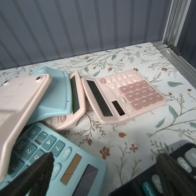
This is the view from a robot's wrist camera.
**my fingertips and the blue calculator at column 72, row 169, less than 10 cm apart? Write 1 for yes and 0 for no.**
1

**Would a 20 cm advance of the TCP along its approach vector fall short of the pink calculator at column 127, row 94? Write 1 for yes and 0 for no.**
0

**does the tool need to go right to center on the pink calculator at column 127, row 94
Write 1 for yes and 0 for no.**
1

